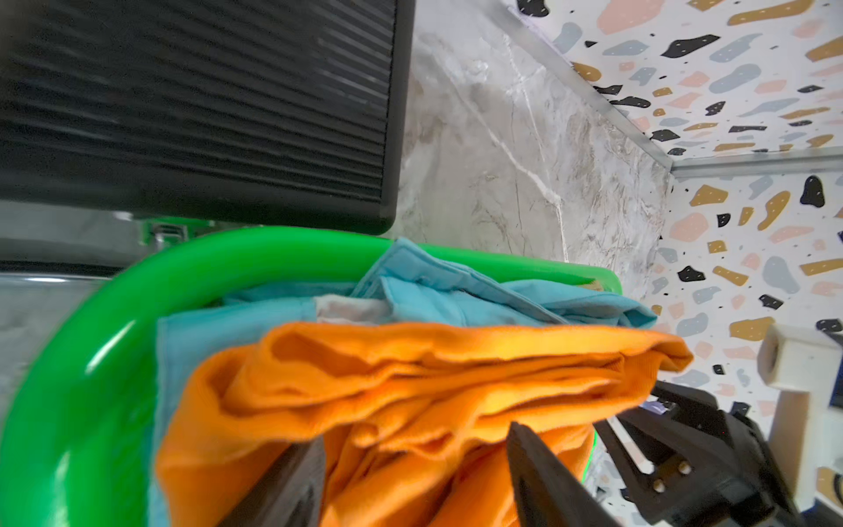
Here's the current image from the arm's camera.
side offset the basket at (91, 329) (centimeters): left by 8.1
Tool tip up/down in camera frame to the basket at (91, 329): up
